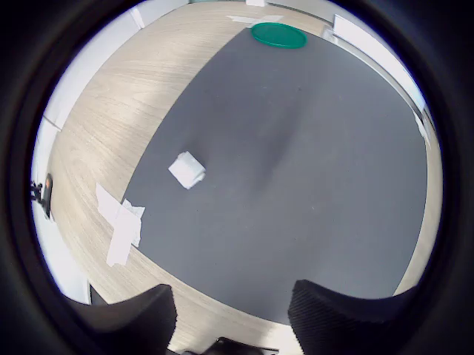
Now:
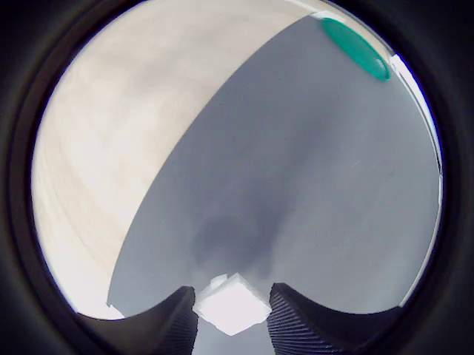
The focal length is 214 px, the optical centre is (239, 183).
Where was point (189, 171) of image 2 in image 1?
[184, 103]
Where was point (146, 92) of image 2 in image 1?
[164, 81]
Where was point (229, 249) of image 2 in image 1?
[201, 129]
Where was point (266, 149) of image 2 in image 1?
[216, 89]
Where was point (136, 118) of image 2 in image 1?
[161, 91]
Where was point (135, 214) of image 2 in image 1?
[159, 125]
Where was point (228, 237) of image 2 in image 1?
[201, 124]
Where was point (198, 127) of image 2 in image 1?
[188, 88]
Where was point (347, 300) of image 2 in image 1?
[296, 170]
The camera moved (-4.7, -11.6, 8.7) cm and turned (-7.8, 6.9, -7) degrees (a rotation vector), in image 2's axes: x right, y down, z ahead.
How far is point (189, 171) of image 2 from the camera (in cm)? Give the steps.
Match in image 1: (184, 103)
Lens distortion: too large to triangulate
Estimated depth ≈ 9.6 cm
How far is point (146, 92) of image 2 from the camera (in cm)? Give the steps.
Match in image 1: (164, 81)
Lens distortion: too large to triangulate
Estimated depth ≈ 9.6 cm
